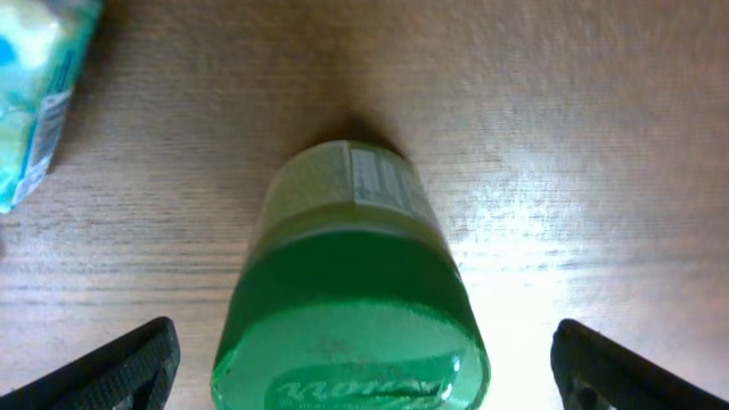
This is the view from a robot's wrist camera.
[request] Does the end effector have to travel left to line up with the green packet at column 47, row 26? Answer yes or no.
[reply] Yes.
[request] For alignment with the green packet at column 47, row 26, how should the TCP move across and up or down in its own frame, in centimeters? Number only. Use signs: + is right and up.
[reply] -8.2, 7.3
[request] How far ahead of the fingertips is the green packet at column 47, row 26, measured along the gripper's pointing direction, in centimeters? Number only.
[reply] 3.4
